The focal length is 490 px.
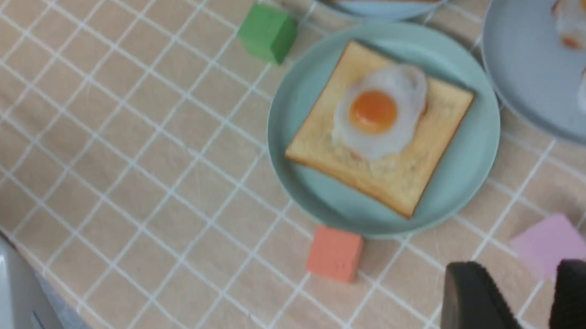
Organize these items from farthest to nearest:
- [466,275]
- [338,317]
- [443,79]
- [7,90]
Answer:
[7,90], [443,79], [338,317], [466,275]

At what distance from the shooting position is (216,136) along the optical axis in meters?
0.459

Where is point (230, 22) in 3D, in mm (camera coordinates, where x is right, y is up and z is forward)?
(-61, 139, 495)

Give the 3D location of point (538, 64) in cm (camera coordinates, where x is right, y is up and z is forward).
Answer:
(20.3, 8.3, 40.1)

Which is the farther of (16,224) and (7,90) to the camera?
(7,90)

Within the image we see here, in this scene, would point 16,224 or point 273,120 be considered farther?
point 16,224

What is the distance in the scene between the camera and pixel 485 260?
36.8cm

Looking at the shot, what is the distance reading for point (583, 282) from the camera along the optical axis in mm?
95

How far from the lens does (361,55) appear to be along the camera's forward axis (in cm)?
42.6

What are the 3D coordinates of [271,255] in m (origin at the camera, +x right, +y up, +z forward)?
(-0.018, -0.077, 0.412)

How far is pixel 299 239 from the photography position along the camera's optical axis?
409 millimetres

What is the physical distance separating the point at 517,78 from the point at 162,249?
13.23 inches

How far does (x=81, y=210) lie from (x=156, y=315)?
0.419 ft

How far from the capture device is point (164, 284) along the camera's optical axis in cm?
42.7

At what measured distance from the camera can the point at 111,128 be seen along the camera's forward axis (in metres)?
0.490

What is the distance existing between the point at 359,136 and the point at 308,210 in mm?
74

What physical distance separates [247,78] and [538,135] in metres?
0.260

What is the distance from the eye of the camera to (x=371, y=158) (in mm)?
397

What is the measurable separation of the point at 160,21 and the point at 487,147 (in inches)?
13.54

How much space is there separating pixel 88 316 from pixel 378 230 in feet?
0.867

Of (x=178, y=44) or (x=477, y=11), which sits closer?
(x=477, y=11)

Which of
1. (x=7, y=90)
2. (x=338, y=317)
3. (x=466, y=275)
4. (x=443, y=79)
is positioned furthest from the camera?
(x=7, y=90)

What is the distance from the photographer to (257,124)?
0.453 meters
